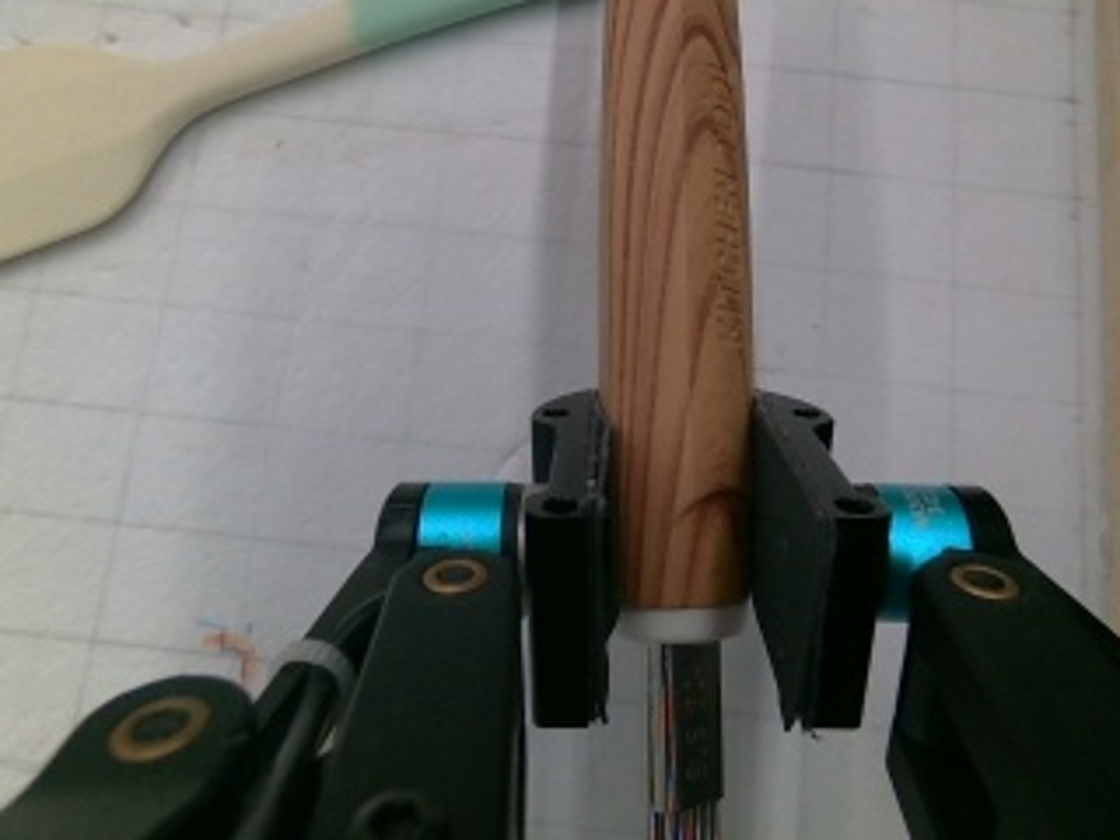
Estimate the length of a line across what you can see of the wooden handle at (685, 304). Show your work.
Physical span ≈ 1.8 cm
Edges: (603, 304), (747, 304)
Apparent span = 747 − 603 = 144 px
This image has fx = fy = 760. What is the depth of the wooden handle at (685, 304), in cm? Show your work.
Depth = focal length × physical span / apparent span = 760 × 1.8 / 144 = 9.5 cm
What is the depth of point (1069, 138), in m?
0.144
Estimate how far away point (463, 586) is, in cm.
7.0
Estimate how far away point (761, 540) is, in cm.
8.8
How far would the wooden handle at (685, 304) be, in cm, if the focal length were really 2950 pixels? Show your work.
Depth = focal length × physical span / apparent span = 2950 × 1.8 / 144 = 36.9 cm
